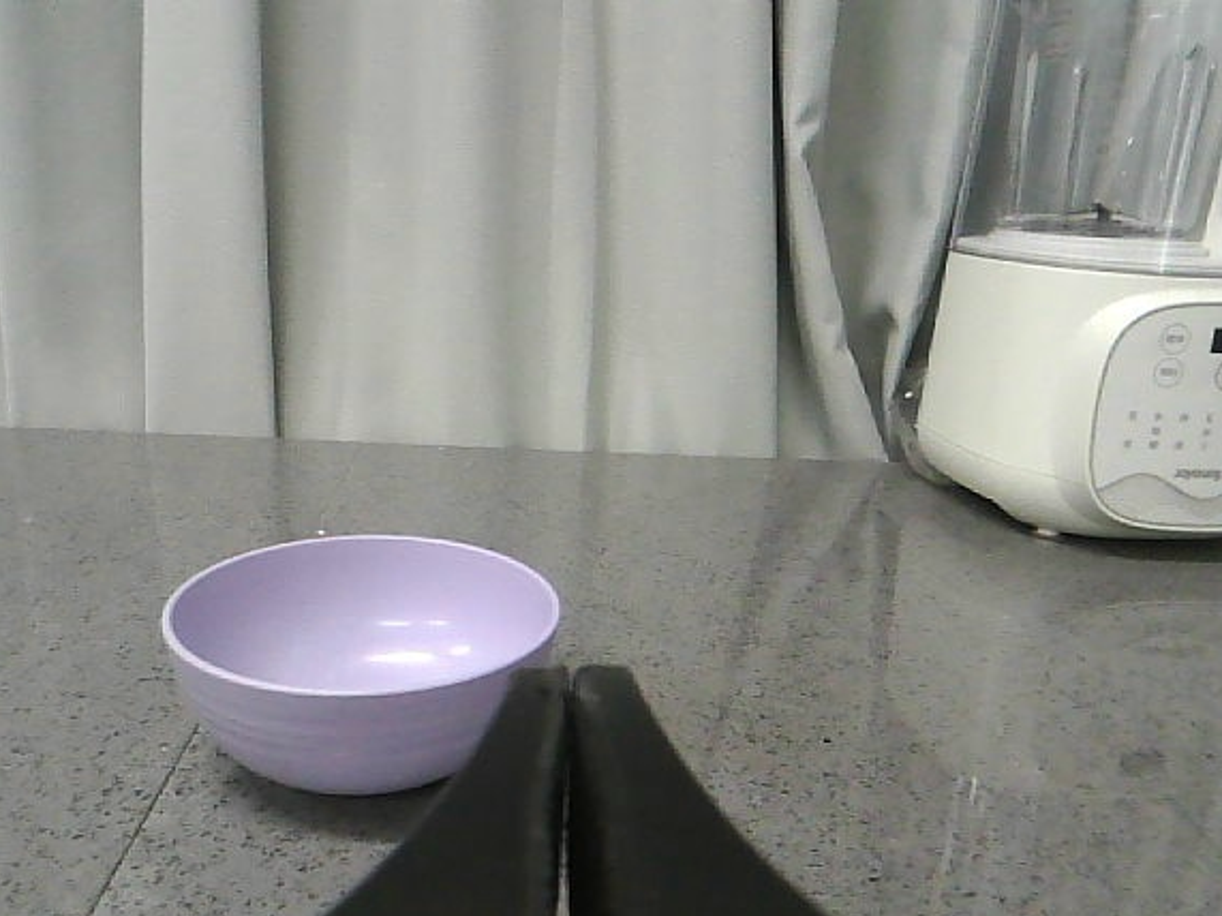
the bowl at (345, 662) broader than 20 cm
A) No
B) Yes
A)
